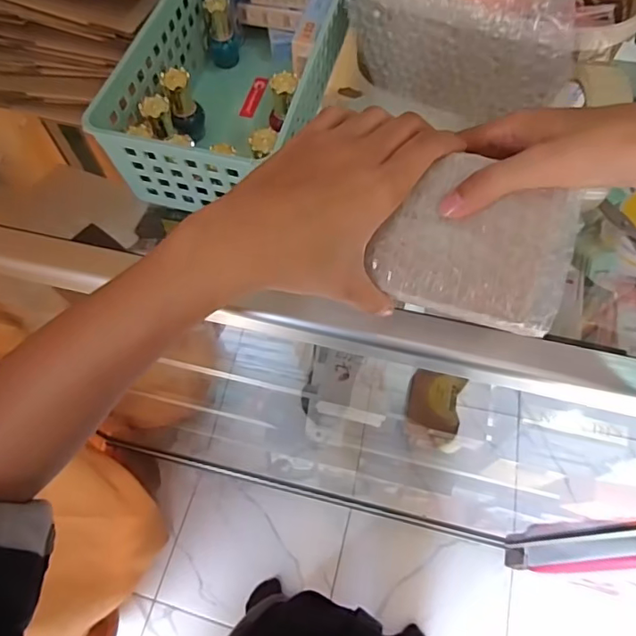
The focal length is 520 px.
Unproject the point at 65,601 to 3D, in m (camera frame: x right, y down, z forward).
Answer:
(-0.425, 0.476, 0.873)

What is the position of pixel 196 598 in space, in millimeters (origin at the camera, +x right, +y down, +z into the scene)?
(-284, 652, 1223)

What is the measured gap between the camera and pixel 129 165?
1.184 feet

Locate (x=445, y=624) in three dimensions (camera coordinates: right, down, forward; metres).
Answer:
(0.284, 0.686, 1.198)

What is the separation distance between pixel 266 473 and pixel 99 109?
932mm

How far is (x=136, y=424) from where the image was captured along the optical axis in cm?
117.8

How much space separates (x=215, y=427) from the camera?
132.6 cm

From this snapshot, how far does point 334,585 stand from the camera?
123.1 cm

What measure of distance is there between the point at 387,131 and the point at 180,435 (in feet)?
3.726

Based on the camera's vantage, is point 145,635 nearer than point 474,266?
No

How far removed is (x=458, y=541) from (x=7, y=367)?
1197mm

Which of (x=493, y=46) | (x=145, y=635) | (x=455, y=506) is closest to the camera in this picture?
(x=493, y=46)

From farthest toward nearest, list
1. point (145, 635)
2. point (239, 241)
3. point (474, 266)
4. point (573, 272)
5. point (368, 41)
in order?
1. point (145, 635)
2. point (573, 272)
3. point (368, 41)
4. point (474, 266)
5. point (239, 241)

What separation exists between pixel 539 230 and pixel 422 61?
0.632ft

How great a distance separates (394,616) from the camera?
1.210m

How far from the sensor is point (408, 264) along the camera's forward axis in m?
0.291

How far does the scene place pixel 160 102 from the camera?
1.236 ft

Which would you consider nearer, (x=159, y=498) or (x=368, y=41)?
(x=368, y=41)

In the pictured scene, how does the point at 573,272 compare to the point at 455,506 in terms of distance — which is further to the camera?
the point at 455,506

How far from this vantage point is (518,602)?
1.196m

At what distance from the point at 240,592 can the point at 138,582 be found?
235 mm

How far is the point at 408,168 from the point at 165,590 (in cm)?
127.3

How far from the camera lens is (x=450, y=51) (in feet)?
1.222
